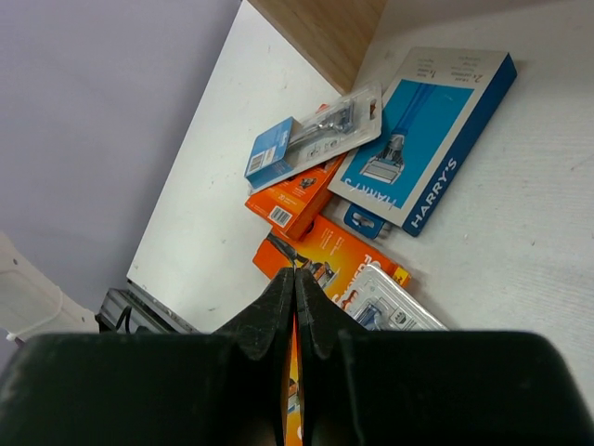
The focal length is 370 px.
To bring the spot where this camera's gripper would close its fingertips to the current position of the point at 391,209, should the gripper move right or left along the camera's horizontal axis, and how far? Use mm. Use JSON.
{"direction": "right", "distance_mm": 96}

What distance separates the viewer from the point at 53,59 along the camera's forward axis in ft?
2.143

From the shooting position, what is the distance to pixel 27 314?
39.0 centimetres

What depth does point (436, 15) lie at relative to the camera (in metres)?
0.447

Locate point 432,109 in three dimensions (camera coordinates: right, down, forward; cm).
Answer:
(13.8, -11.3, 36.7)

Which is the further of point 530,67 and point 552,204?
point 530,67

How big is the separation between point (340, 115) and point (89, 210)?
1.875ft

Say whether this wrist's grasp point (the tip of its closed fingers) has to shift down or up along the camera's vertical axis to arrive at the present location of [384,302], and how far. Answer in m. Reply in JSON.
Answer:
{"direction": "down", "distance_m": 0.056}

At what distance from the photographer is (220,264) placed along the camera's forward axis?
567 millimetres

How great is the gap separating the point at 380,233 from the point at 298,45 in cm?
24.0

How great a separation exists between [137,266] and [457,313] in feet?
2.092

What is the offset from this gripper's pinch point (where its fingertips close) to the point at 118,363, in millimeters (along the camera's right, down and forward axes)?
(-13, -6, -117)

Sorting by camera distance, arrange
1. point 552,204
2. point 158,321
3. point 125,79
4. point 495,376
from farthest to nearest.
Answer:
1. point 125,79
2. point 158,321
3. point 552,204
4. point 495,376

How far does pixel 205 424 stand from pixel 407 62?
1.451ft

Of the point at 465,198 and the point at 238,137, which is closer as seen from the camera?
the point at 465,198

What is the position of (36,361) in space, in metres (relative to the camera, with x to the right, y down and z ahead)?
(-0.023, 0.012, 0.032)

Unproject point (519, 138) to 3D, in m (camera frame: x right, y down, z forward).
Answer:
(0.205, -0.076, 0.332)

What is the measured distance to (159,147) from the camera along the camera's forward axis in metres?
0.813

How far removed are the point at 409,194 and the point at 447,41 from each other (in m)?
0.211

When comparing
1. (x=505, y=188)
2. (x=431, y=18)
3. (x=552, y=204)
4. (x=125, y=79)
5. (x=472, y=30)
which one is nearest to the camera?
(x=552, y=204)

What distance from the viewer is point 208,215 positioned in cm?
63.8

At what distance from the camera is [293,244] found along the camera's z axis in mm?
443

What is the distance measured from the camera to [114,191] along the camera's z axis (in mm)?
763

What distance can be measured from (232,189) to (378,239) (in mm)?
304

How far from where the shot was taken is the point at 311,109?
548 millimetres

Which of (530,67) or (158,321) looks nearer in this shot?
(530,67)

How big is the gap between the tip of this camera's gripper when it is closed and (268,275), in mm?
309
